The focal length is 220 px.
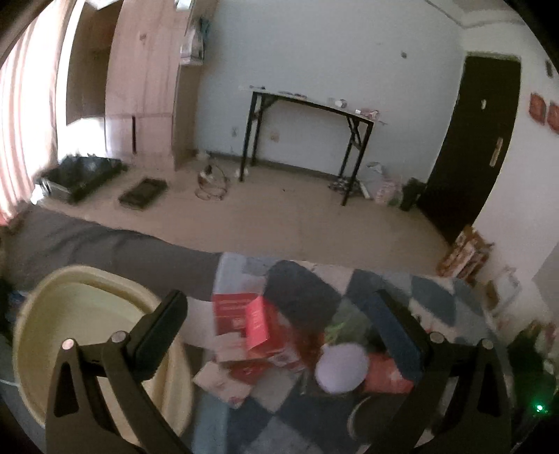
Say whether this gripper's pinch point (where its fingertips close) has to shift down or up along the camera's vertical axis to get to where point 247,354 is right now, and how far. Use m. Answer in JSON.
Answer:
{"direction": "down", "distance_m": 0.092}

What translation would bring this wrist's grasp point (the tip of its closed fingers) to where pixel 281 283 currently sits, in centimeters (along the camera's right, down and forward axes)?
(0.9, 4.5, 18.6)

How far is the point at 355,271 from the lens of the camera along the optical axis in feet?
1.176

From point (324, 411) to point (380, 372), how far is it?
0.297 feet

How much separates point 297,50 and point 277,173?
44.10 inches

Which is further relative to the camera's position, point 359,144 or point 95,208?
point 359,144

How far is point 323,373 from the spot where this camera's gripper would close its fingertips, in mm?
135

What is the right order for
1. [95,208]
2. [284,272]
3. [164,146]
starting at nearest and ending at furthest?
[284,272], [95,208], [164,146]

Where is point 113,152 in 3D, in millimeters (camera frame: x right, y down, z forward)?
(-1417, -682, 1378)

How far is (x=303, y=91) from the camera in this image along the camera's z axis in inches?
58.56

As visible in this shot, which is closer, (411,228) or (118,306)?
(118,306)

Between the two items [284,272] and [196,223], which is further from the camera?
[196,223]

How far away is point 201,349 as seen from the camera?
0.727 ft

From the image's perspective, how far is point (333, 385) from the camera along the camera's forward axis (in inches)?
6.82

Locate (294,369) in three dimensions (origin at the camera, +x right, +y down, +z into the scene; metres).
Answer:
(0.022, 0.155, 0.202)

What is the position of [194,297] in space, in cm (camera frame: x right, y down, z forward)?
(-11.3, 9.4, 27.6)

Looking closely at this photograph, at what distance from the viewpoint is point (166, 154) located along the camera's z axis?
1.438m

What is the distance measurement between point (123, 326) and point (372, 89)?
2.080 metres

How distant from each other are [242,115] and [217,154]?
43.4 cm

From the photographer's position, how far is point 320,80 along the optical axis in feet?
4.638

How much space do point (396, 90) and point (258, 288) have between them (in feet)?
6.677

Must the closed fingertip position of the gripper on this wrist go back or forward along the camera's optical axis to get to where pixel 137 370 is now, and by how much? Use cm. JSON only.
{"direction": "back", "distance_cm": 7.9}

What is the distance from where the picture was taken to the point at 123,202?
1.050 m

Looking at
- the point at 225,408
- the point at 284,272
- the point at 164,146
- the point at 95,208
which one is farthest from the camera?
the point at 164,146

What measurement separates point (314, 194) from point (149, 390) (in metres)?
1.655

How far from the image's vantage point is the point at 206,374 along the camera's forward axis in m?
0.181

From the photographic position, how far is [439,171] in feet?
5.571
